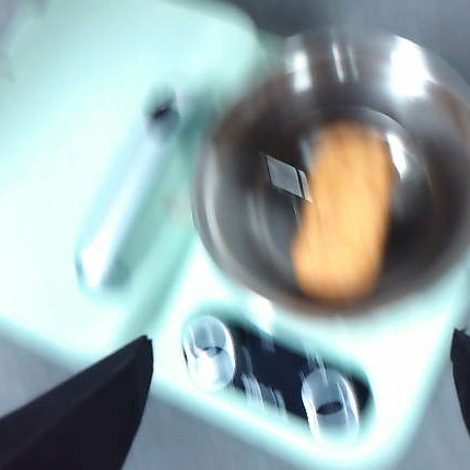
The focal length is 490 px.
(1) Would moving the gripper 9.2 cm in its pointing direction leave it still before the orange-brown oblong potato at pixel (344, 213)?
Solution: Yes.
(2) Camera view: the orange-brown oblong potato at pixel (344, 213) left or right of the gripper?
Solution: The answer is right.
